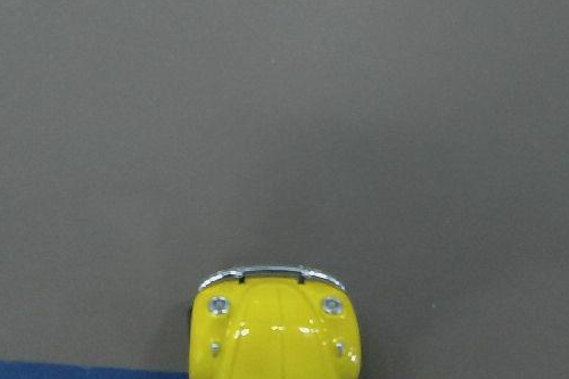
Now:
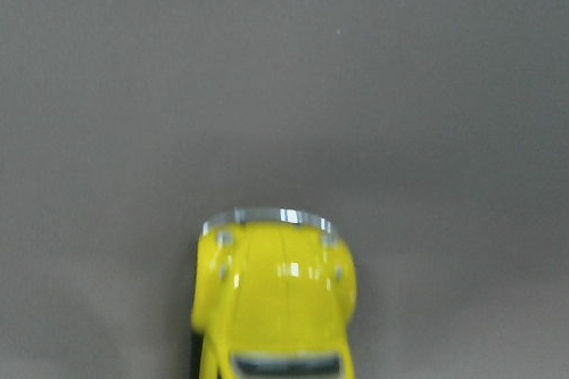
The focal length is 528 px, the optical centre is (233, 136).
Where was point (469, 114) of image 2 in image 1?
out of view
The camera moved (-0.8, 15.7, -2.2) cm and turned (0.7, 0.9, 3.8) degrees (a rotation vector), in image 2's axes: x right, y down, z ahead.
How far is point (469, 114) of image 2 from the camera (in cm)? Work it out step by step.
Same point in image 1: out of view, so can't triangulate
Estimated depth ≈ 19.7 cm
